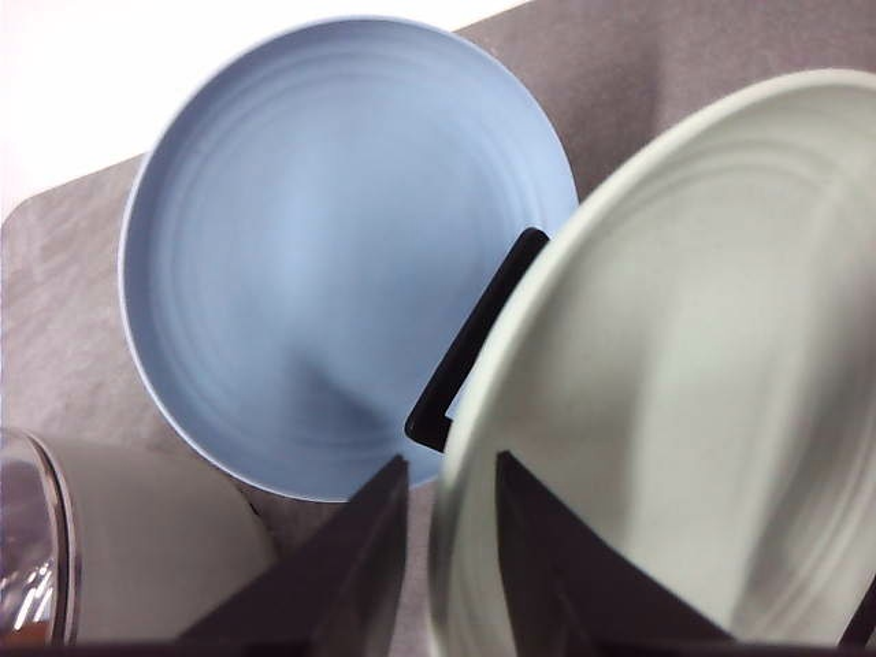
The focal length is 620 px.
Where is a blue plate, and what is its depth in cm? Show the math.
Pixel: (326, 208)
Edge pixels: (214, 462), (441, 31)
Size in the image = √((441 - 214)² + (462 - 31)²) = 487 px
Physical size ≈ 18.9 cm
Distance = focal length · physical size / size in the image = 620 · 18.9 / 487 = 24.1 cm
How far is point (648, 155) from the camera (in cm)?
11.7
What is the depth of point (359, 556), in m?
0.081
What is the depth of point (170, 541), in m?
0.290
